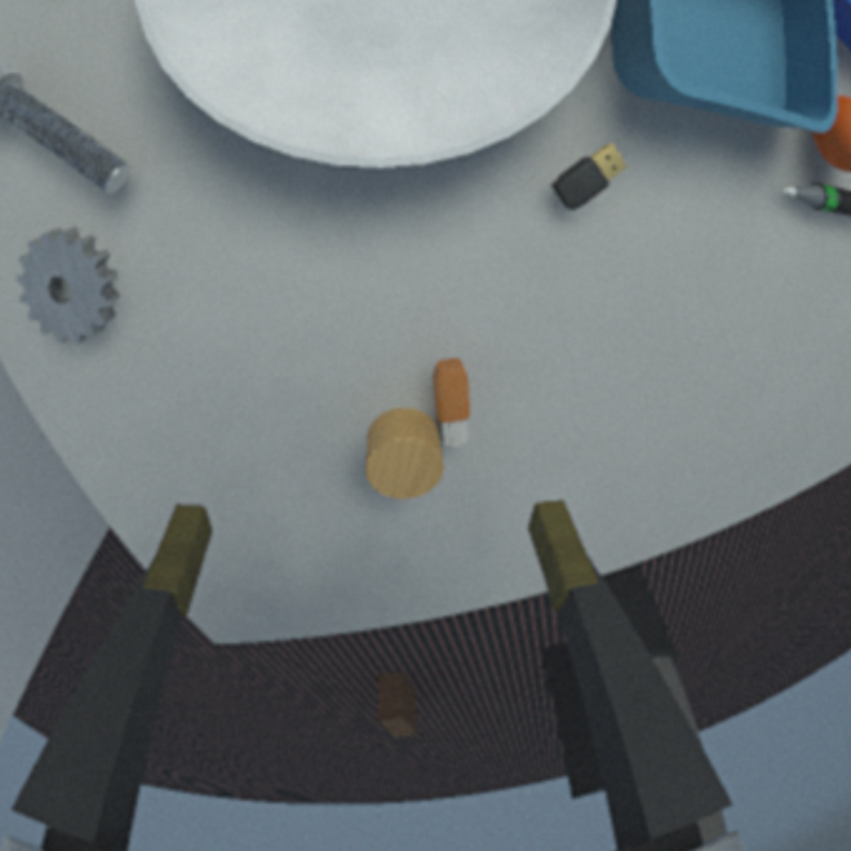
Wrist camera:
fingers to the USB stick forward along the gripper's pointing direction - 84 millimetres
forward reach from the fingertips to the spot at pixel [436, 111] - 80 millimetres
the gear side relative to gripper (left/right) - left
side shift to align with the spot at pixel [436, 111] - 24 millimetres to the right
